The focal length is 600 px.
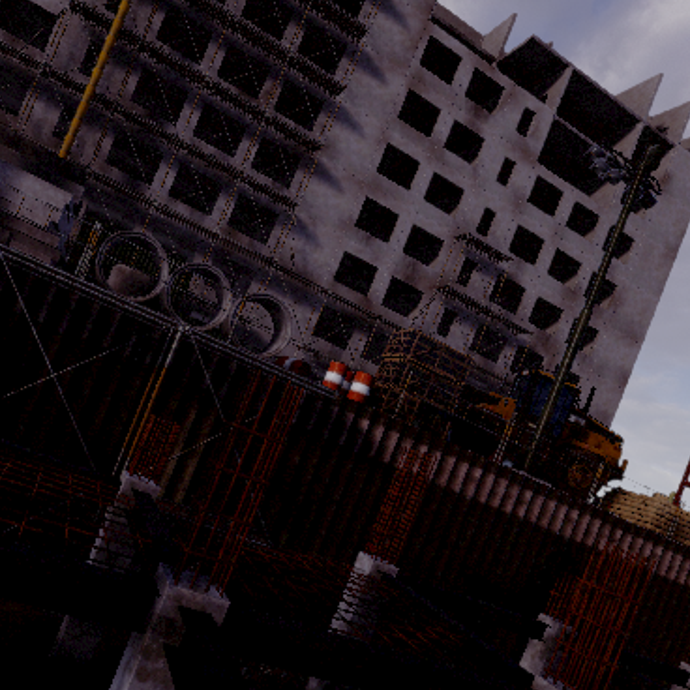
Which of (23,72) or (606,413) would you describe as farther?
(606,413)

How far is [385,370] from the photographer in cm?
1842

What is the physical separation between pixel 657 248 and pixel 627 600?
173ft

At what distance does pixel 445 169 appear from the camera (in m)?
45.7

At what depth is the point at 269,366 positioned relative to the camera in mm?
14427

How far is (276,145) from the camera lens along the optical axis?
133 feet

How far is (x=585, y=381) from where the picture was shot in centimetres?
5110

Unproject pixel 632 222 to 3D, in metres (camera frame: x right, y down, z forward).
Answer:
(22.71, -9.43, 53.02)

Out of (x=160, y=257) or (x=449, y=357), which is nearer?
(x=160, y=257)

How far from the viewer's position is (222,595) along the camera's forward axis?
5175 millimetres

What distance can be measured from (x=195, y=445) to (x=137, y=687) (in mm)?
9669

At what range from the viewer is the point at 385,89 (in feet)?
144

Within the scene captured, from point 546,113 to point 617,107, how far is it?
24.4 feet

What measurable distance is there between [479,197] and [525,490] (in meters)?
32.2

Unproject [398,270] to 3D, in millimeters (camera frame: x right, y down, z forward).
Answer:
(3459, -4955, 44019)

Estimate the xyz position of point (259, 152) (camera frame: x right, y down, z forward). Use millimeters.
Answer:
(-6282, -13198, 43705)

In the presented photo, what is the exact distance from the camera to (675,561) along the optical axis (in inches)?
833

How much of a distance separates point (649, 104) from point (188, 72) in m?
37.3

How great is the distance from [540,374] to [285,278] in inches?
836

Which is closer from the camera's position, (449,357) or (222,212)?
(449,357)

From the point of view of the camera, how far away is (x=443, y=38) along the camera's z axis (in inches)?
1798

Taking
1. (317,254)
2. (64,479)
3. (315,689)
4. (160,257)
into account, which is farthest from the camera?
(317,254)

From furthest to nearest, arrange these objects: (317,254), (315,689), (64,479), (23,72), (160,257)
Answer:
(317,254) → (23,72) → (160,257) → (315,689) → (64,479)
